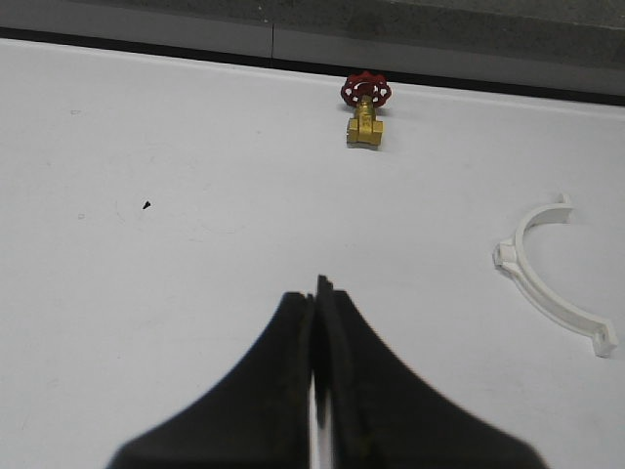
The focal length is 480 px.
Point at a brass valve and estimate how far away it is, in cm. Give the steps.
Position in the image: (365, 92)
Endpoints: (362, 142), (367, 72)
Size in pixels = √((367 - 362)² + (142 - 72)²) = 70 px
True size ≈ 7.1 cm
Distance = focal length × true size / size in pixels = 480 × 7.1 / 70 = 48.7 cm
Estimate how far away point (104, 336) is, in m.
0.33
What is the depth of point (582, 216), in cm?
44.8
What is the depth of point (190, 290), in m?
0.36
